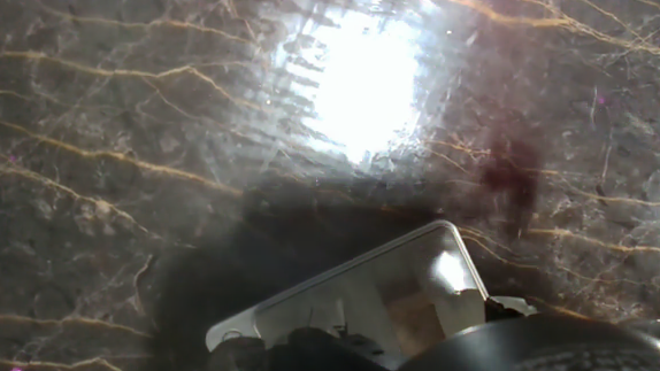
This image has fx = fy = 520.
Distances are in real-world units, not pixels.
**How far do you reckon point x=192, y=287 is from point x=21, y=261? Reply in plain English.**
They're about 82mm apart.

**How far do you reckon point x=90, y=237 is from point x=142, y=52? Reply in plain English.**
They're about 90mm apart.

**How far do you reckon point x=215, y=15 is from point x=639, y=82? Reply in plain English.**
They're about 197mm apart.

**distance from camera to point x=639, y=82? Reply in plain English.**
Estimated at 243mm.

